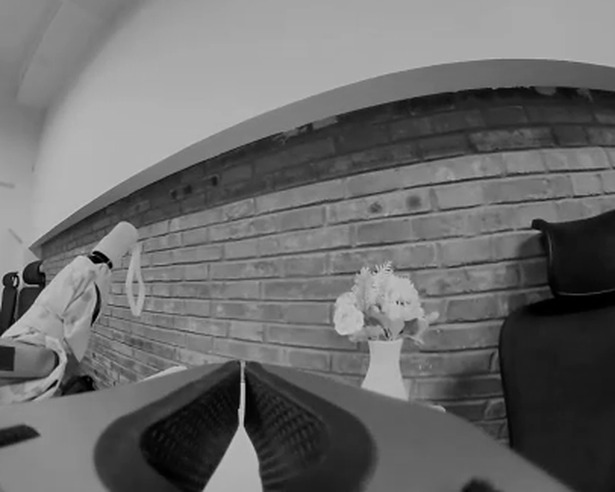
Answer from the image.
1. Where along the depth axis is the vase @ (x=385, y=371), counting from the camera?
14.6 inches
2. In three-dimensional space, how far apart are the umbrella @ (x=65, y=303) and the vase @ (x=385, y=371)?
18.1 inches
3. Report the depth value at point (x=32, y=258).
52.6 inches
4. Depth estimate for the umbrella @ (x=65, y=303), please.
5.2 inches
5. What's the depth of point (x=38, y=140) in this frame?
55.2 inches
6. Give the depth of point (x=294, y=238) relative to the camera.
23.3 inches
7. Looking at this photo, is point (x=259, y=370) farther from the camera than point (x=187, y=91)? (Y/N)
N
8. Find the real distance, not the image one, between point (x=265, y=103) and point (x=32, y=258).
117.2 inches
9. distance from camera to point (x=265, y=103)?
18.9 inches
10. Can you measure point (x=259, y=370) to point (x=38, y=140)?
143.5 inches
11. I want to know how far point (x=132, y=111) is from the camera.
26.3 inches
